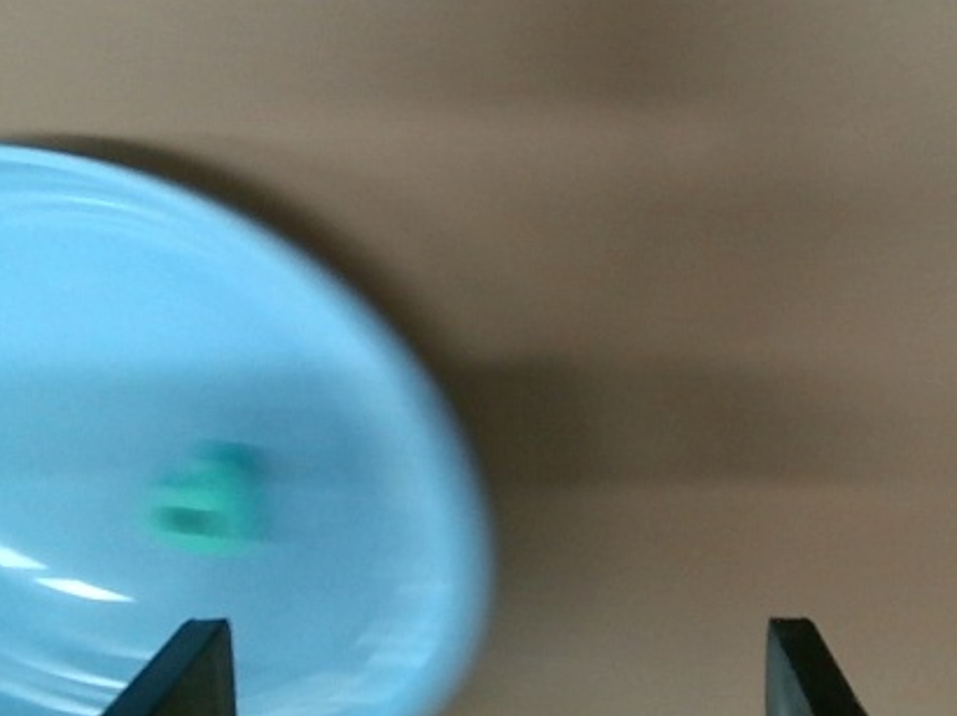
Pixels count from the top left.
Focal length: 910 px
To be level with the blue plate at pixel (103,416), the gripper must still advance 0.073 m.
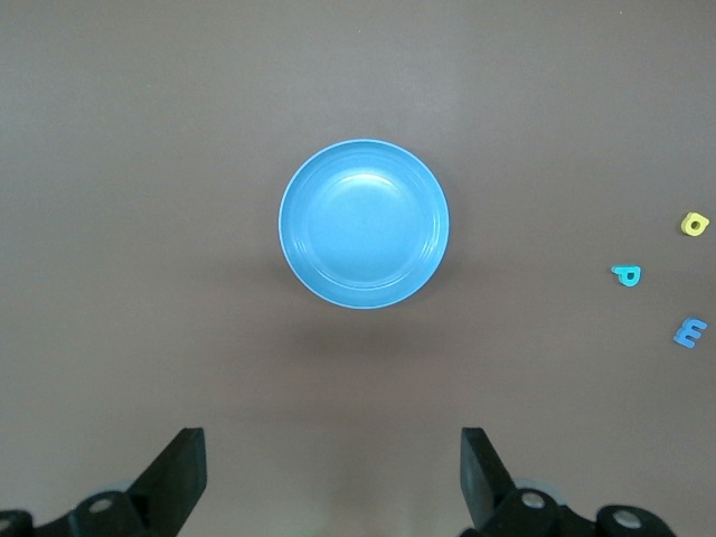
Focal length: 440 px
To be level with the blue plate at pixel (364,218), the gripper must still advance 0.367 m.
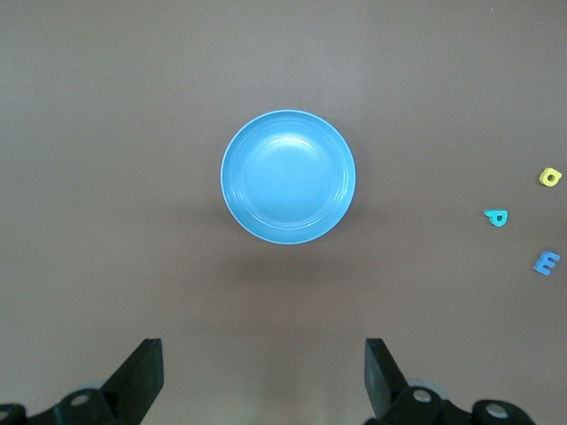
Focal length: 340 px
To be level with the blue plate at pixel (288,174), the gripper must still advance 0.367 m.
